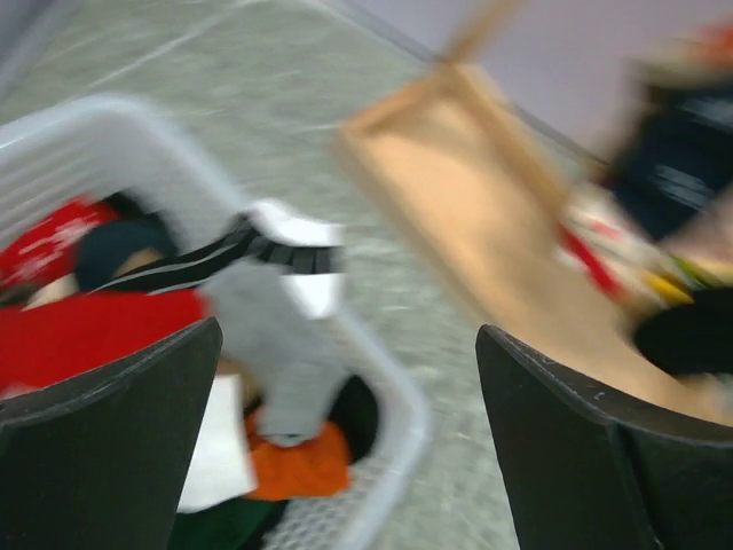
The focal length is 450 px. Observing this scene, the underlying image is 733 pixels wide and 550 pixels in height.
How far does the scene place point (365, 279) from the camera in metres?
0.480

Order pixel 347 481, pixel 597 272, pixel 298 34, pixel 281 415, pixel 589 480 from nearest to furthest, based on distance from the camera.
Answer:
pixel 589 480 → pixel 281 415 → pixel 347 481 → pixel 597 272 → pixel 298 34

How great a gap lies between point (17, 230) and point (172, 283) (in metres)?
0.121

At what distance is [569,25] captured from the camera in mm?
577

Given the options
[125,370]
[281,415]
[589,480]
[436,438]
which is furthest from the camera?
[436,438]

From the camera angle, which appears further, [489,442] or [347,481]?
[489,442]

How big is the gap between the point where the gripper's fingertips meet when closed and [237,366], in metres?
0.189

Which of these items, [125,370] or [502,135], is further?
[502,135]

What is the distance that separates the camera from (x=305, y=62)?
0.534m

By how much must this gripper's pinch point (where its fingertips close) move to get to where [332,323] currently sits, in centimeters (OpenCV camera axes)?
(-1.8, 1.7, 19.1)

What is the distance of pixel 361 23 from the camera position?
0.597 metres

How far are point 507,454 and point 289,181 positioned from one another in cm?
40.7

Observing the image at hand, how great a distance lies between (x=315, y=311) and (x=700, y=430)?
269 mm

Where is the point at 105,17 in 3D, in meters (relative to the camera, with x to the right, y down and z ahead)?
(-0.260, -0.262, 0.446)

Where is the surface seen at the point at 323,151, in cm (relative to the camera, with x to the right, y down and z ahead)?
(-4.7, -14.2, 50.5)

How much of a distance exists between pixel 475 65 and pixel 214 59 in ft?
1.245

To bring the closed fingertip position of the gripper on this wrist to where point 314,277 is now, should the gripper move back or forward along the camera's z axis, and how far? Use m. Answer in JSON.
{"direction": "forward", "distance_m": 0.178}

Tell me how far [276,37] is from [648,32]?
464mm

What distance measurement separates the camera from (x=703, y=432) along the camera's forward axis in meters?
0.065

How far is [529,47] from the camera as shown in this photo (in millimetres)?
619

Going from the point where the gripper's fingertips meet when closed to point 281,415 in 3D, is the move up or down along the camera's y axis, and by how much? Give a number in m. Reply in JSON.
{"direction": "down", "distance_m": 0.072}

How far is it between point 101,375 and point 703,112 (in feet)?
1.066

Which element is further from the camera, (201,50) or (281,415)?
(201,50)

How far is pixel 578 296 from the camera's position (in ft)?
1.980

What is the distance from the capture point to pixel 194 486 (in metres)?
0.274

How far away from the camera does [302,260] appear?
32.5cm

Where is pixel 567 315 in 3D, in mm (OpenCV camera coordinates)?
(265, 49, 584)
